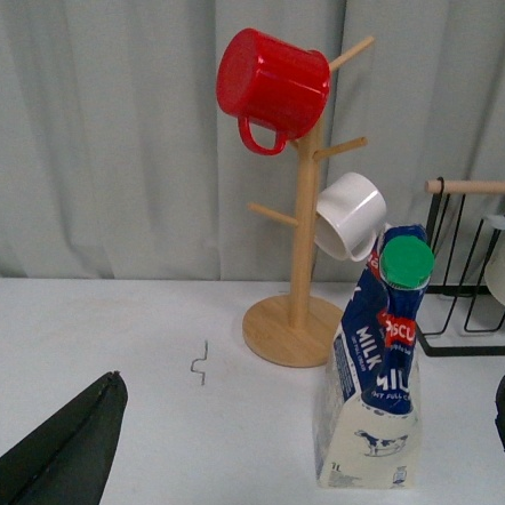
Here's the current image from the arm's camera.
In the gripper's forward direction, the gap from the tips to the cup seen at (272, 86) measures 12 inches.
For the fingers to line up with the green cap seen at (406, 254), the hand should shift 3 inches to the right.
The range from the camera to the green cap seen at (406, 254) is 11 inches.
